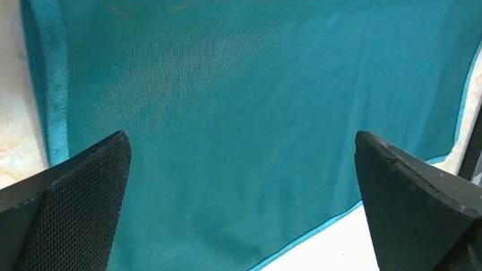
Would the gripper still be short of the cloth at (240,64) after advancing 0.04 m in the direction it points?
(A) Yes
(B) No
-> A
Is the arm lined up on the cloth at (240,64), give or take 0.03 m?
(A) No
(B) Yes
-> A
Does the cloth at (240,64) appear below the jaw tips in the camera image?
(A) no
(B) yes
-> A
